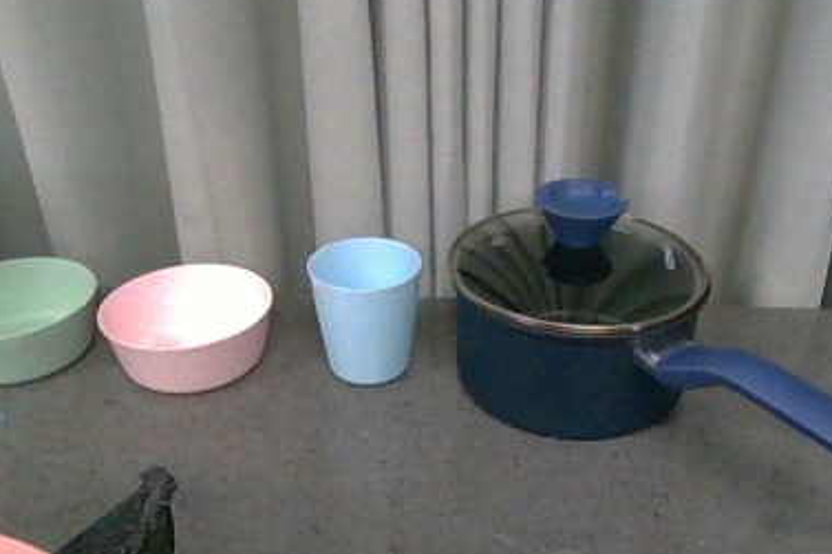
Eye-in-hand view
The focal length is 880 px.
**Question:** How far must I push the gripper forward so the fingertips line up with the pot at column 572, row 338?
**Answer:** Approximately 364 mm.

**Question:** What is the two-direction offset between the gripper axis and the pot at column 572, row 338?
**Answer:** 58 mm to the right and 201 mm down.

